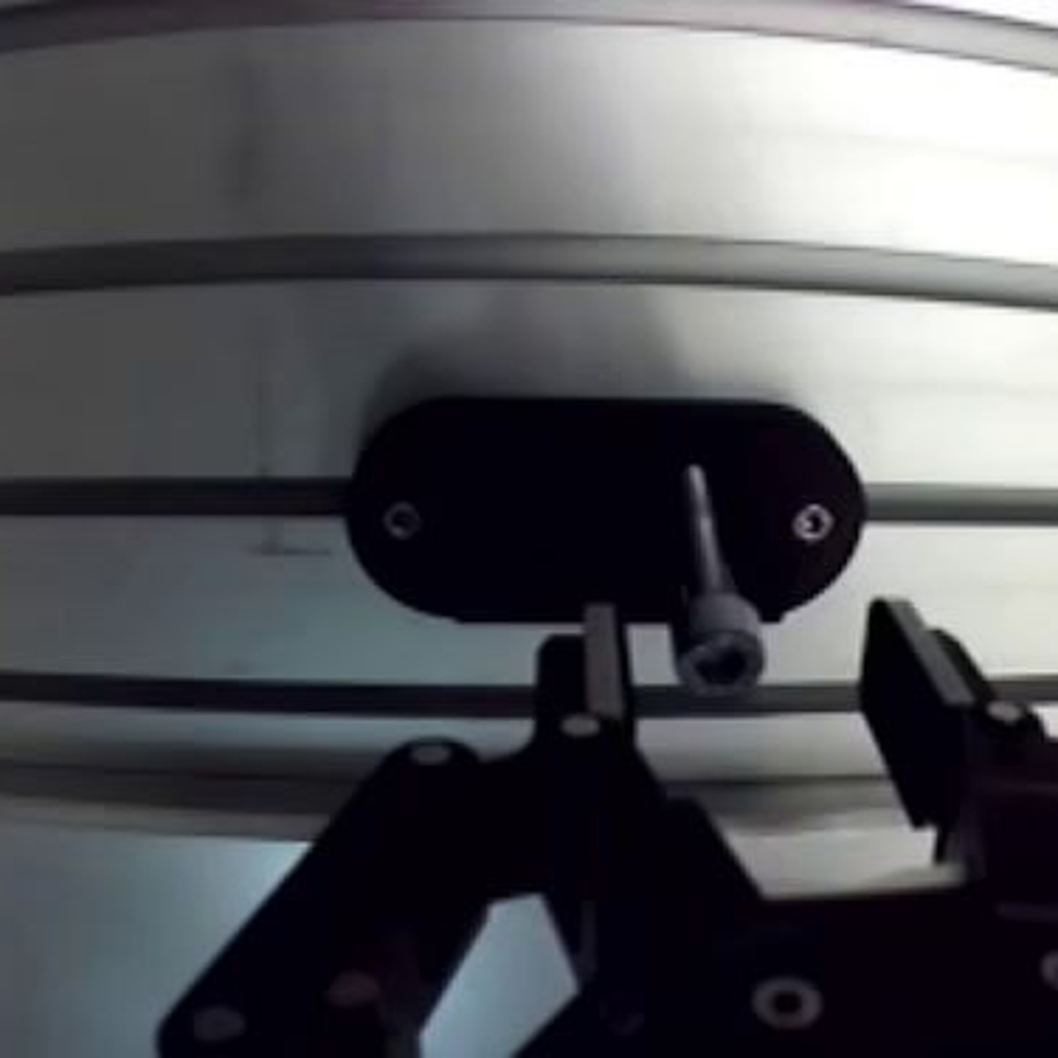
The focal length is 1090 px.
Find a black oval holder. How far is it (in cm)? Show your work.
Position in the image: (496, 513)
Endpoints: (347, 507), (864, 517)
Apparent size = √((864 − 347)² + (517 − 507)²) = 517 px
Physical size ≈ 10.4 cm
Distance from the camera = focal length × physical size / apparent size = 1090 × 10.4 / 517 = 21.9 cm
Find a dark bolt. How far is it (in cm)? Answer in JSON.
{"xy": [716, 634], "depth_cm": 17.3}
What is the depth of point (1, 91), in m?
0.177
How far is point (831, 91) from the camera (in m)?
0.186
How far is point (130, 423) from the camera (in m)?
0.209
